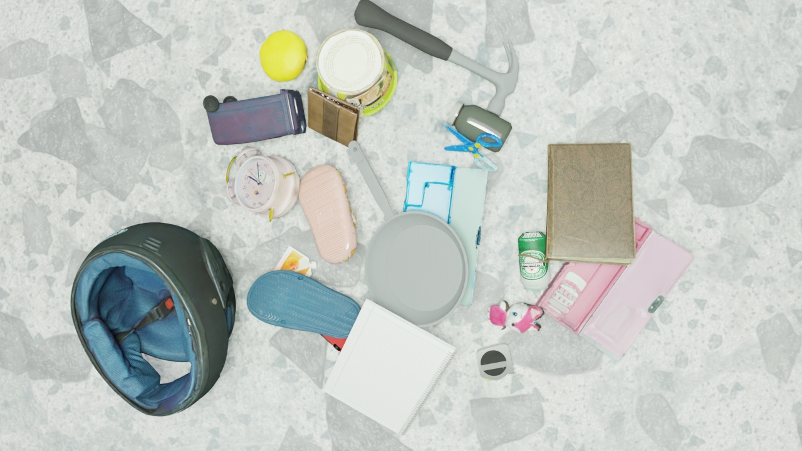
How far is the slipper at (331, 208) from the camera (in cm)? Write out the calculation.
Edge pixels: (313, 167), (345, 261)
True size across the view ≈ 18.1 cm
Size in the image = √((345 − 313)² + (261 − 167)²) = 99 px
Focal length ≈ 570 px
Depth = focal length × true size / size in the image = 570 × 18.1 / 99 = 104.2 cm
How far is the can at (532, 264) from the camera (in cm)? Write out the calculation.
Edge pixels: (529, 231), (537, 290)
True size across the view ≈ 10.6 cm
Size in the image = √((537 − 529)² + (290 − 231)²) = 60 px
Depth = focal length × true size / size in the image = 570 × 10.6 / 60 = 100.7 cm
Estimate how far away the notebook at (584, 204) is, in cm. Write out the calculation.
Edge pixels: (590, 143), (590, 262)
True size across the view ≈ 20.6 cm
Size in the image = 262 − 143 = 119 px
Depth = focal length × true size / size in the image = 570 × 20.6 / 119 = 98.7 cm
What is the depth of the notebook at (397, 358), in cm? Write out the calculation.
Edge pixels: (412, 323), (361, 413)
True size across the view ≈ 18.8 cm
Size in the image = √((412 − 361)² + (413 − 323)²) = 103 px
Depth = focal length × true size / size in the image = 570 × 18.8 / 103 = 104.0 cm
